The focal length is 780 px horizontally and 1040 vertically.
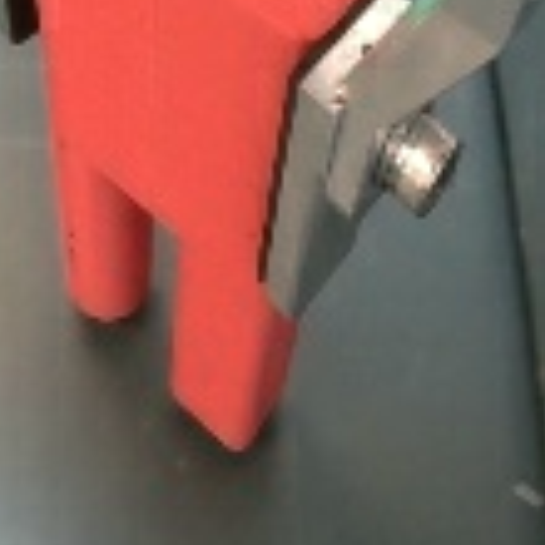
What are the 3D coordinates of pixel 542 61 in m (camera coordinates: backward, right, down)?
(-0.246, 0.078, -0.047)

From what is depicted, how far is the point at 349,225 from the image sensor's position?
0.14m

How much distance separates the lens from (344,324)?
0.22 m

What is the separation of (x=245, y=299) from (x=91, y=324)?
6.8 centimetres

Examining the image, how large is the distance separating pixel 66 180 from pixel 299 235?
7.0 cm

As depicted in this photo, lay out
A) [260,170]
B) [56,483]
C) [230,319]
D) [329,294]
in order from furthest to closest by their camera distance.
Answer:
[329,294], [56,483], [230,319], [260,170]

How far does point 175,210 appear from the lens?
0.509ft

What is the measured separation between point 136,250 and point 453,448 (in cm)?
8.9

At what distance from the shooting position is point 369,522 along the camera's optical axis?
19.6cm

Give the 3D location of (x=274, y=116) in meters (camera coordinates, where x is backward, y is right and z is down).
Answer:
(-0.126, 0.000, -0.019)

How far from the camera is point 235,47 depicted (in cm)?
12.3

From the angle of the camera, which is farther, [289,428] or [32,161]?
[32,161]

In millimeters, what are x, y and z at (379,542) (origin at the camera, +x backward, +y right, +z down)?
(-195, 25, 49)

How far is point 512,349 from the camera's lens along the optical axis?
0.22 m

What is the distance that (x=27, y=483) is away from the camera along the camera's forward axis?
0.614ft

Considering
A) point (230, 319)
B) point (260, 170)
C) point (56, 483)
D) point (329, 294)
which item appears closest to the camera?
point (260, 170)

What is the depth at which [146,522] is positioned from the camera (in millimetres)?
188

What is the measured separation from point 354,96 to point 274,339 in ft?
0.21

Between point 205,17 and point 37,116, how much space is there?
0.13 meters

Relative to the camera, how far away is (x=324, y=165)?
11.9 cm

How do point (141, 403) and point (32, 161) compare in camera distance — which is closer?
point (141, 403)

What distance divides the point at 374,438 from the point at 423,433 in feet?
0.04

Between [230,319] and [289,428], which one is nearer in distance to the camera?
[230,319]
